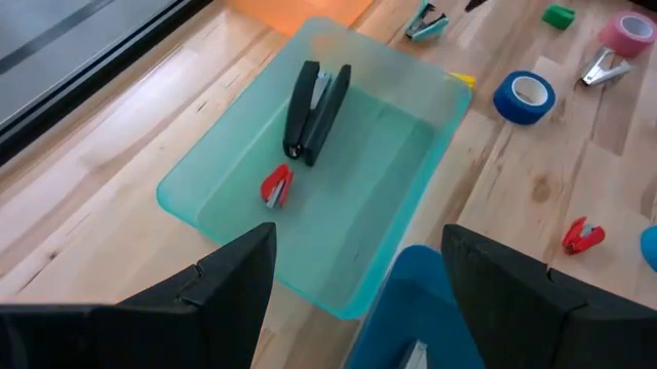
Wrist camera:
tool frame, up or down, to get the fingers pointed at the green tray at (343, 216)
down
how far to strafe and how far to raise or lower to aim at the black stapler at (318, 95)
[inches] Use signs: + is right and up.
(-1.0, 1.0)
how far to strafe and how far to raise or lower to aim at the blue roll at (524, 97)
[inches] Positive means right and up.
(8.5, 0.9)
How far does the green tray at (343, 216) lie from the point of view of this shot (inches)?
13.1
